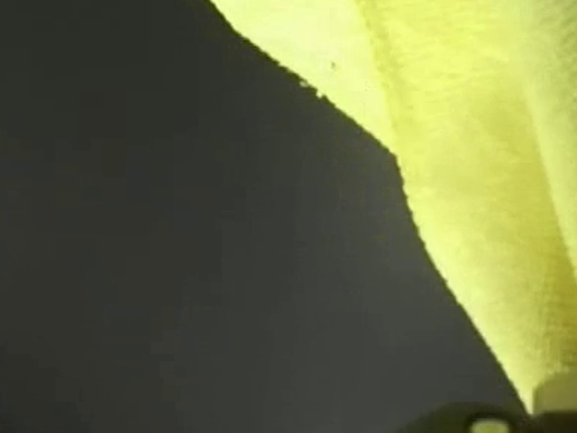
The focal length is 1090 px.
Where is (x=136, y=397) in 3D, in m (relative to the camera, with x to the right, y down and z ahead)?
(-0.066, 0.082, 0.511)

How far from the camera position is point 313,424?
0.444 meters

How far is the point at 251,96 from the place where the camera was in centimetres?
31.2

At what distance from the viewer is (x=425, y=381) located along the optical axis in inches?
14.83

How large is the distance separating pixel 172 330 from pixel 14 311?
95 mm

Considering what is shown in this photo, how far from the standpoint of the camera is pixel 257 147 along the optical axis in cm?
32.8

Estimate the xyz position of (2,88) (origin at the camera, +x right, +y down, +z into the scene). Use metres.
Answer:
(-0.091, -0.041, 0.374)

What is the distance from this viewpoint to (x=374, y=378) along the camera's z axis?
1.286 feet

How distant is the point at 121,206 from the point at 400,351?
108 millimetres

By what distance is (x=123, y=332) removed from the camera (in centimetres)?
46.7

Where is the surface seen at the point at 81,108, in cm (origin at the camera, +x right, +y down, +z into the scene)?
(-6.4, -3.4, 35.9)

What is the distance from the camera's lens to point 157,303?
0.431 metres

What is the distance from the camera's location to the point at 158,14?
1.004ft

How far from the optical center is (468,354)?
351 mm
